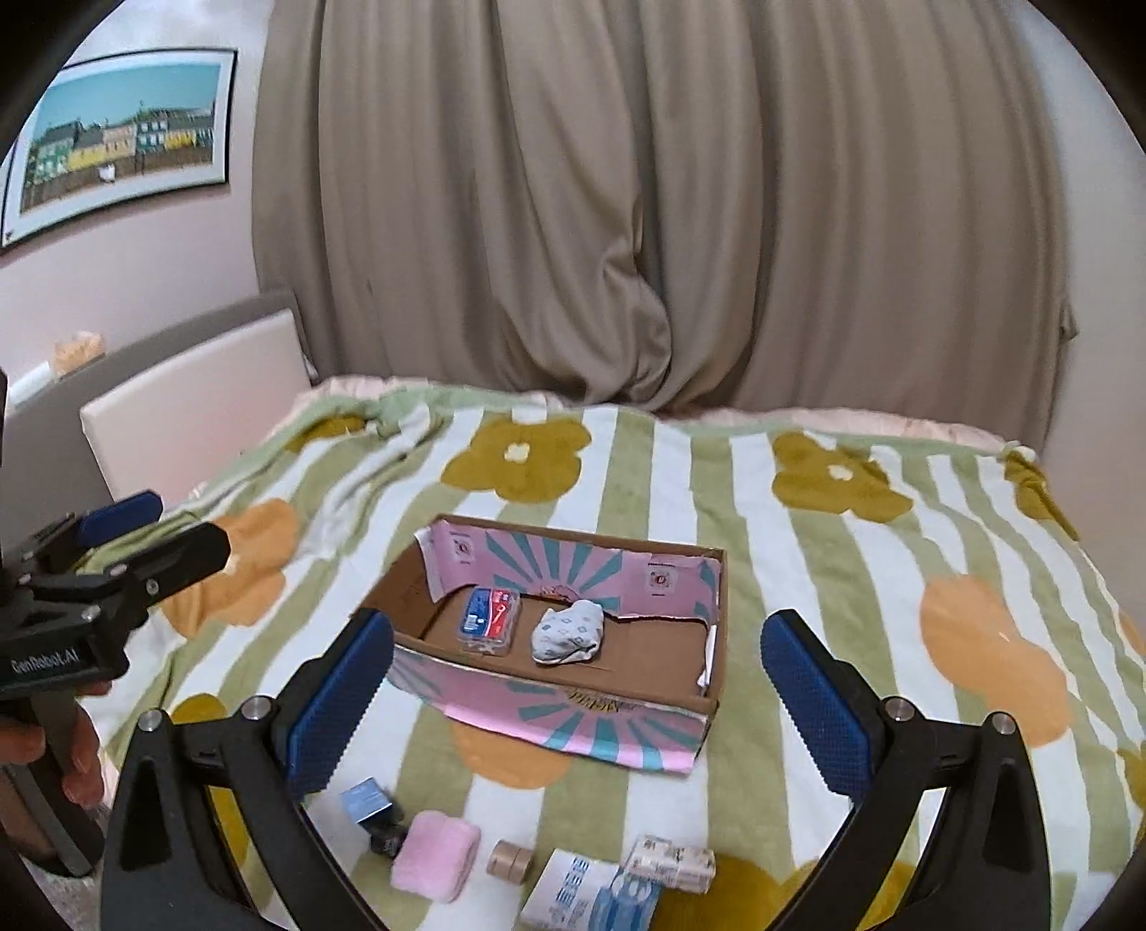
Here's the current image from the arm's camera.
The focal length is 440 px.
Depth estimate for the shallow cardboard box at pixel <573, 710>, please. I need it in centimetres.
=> I'd say 29.5 centimetres.
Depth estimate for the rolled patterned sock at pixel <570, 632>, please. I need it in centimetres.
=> I'd say 39.5 centimetres.
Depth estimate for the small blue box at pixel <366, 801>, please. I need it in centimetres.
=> I'd say 26.2 centimetres.
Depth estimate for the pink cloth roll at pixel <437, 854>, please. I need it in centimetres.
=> I'd say 23.0 centimetres.
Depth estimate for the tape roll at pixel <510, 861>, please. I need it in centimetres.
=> I'd say 23.1 centimetres.
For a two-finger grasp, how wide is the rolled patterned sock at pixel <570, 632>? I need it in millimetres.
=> The rolled patterned sock at pixel <570, 632>: about 67 millimetres.
